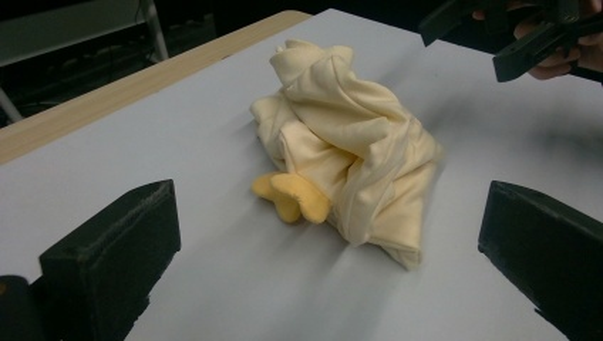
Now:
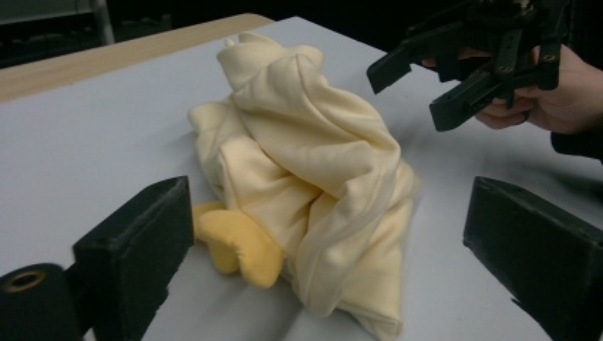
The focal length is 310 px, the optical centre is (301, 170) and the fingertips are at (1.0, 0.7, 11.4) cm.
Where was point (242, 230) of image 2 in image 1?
[300, 186]
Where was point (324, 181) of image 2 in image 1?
[356, 148]
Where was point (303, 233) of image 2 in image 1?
[343, 186]
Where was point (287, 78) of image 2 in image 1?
[326, 75]
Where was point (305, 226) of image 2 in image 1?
[344, 182]
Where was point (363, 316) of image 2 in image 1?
[391, 248]
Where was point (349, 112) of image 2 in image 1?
[372, 97]
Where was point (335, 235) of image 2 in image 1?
[364, 181]
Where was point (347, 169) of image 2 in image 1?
[371, 137]
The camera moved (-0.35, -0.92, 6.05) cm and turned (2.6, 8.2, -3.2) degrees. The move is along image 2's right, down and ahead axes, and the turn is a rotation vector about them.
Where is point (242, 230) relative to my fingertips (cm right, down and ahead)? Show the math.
Match in image 1: (300, 186)
Lens distortion: small
Corrected for the turn = (300, 186) rotated by (-2.6, -8.2, 3.2) degrees = (254, 199)
Parallax in y = 199 - 230 = -31 px
Pixels from centre = 199 - 170 = 29 px
Depth = (focal length * move down - pixels from centre * move ahead) / parallax = (310 * (-0.92) - 29 * 6.05) / (-31) = (-285.2 - 175.45) / (-31) = -460.65 / (-31) = 14.9 cm
Right of the camera = (x - centre x) * depth / focal length = (242 - 301) * 14.9 / 310 = -2.8 cm
Down from the camera = (y - centre y) * depth / focal length = (230 - 170) * 14.9 / 310 = 2.9 cm
Offset = (right, down, depth) - fingertips = (-2.8, 2.9, 14.9) - (1.0, 0.7, 11.4) = (-3.8, 2.2, 3.5) cm
Between the fingers? no
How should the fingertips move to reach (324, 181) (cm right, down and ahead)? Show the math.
Match in image 1: (356, 148)
Lens distortion: small
Corrected for the turn = (356, 148) rotated by (-2.6, -8.2, 3.2) degrees = (312, 164)
Parallax in y = 164 - 181 = -17 px
Pixels from centre = 164 - 170 = -6 px
Depth = (focal length * move down - pixels from centre * move ahead) / parallax = (310 * (-0.92) - (-6) * 6.05) / (-17) = (-285.2 - (-36.3)) / (-17) = -248.9 / (-17) = 14.6 cm
Right of the camera = (x - centre x) * depth / focal length = (324 - 301) * 14.6 / 310 = 1.1 cm
Down from the camera = (y - centre y) * depth / focal length = (181 - 170) * 14.6 / 310 = 0.5 cm
Offset = (right, down, depth) - fingertips = (1.1, 0.5, 14.6) - (1.0, 0.7, 11.4) = (0.1, -0.2, 3.2) cm
Between the fingers? no
